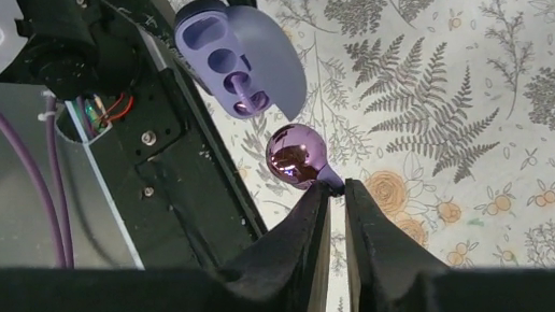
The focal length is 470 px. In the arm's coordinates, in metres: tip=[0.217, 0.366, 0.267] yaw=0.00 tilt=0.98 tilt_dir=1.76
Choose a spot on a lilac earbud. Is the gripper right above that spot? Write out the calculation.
Lilac earbud: at (296, 149)
Going straight down, the gripper lands at: (337, 189)
Error right in the image ≈ -0.008 m
Error up in the image ≈ 0.012 m
Image right, in the arm's axes = (cos(yaw), sin(yaw)) = (cos(0.00), sin(0.00)) = (1.000, 0.000)
Image up, in the arm's axes = (-sin(yaw), cos(yaw)) = (0.000, 1.000)
Move = error right × image right + error up × image up = -0.008 × (1.000, 0.000) + 0.012 × (0.000, 1.000) = (-0.008, 0.012) m
Target = tip + move = (0.217, 0.366) + (-0.008, 0.012) = (0.209, 0.378) m
Length of the move = √((-0.008)² + 0.012²) = 0.014 m
Lined up (within 0.02 m)? 0.014 < 0.02, so yes
